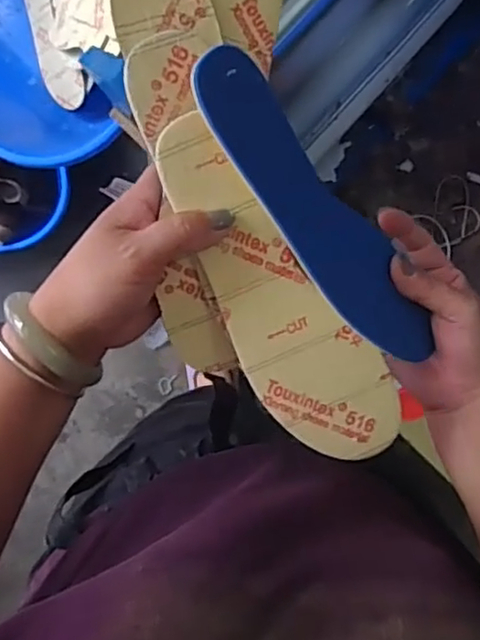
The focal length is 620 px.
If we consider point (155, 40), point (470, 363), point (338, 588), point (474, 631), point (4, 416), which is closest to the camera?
point (474, 631)

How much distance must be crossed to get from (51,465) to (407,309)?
1205mm

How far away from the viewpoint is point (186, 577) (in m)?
0.239

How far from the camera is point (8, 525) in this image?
0.381 metres

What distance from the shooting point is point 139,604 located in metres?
0.227

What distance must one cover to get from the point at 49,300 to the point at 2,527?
0.457 ft

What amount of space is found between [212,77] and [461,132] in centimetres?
43.6

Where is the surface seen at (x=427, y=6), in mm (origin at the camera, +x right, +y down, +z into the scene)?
(177, -294, 563)

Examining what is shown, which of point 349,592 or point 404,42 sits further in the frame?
point 404,42

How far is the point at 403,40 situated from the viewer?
1.871ft

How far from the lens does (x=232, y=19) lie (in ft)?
1.120

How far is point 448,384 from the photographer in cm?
40.9

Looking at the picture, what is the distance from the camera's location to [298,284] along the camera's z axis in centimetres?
36.5

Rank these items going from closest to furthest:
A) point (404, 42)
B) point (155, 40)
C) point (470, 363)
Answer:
point (155, 40), point (470, 363), point (404, 42)

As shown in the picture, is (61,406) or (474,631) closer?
(474,631)

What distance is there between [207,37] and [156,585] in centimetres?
26.9

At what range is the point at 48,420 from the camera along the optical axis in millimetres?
375

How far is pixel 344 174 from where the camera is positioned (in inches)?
25.34

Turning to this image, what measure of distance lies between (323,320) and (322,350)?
1.9cm

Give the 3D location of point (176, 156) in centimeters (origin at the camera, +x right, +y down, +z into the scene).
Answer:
(-3.4, -9.0, 33.8)

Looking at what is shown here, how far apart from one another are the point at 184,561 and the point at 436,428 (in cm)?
23.9

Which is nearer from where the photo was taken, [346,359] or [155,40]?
[155,40]

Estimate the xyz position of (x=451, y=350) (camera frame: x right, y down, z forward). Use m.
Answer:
(0.138, 0.019, 0.402)
